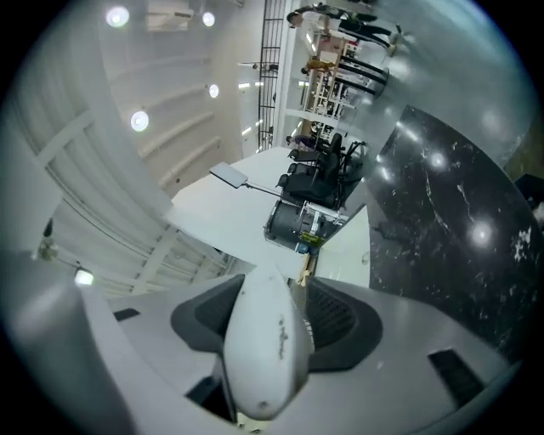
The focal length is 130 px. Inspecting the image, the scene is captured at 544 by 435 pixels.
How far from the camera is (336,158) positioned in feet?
5.31

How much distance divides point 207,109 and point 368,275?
6.95 metres

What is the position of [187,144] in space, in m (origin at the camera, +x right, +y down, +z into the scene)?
(-3.553, -2.957, 4.359)

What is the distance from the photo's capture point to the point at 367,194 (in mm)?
375

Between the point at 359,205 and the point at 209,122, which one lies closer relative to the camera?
the point at 359,205

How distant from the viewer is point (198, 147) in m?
4.97

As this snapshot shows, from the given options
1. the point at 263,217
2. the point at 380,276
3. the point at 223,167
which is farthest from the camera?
the point at 263,217

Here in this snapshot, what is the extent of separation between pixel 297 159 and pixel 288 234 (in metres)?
1.36

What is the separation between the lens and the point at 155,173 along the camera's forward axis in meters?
3.61

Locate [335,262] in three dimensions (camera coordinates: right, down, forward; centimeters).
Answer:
(25.6, 19.7, 48.1)

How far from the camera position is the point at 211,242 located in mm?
1428

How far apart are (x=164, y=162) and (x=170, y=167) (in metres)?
0.35

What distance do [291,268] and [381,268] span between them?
4.121 ft

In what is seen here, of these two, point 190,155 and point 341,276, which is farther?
point 190,155

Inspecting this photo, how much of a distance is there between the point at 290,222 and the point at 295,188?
0.57m

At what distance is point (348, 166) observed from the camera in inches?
82.55

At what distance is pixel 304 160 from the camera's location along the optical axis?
2130 millimetres

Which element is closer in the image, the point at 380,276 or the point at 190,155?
the point at 380,276

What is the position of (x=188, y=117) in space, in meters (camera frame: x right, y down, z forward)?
(-3.276, -3.774, 3.719)

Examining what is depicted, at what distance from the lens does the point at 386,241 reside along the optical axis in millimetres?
227

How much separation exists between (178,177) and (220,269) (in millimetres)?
4240

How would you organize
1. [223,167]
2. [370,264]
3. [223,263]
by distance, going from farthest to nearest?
1. [223,263]
2. [223,167]
3. [370,264]

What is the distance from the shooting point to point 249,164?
3.56 meters
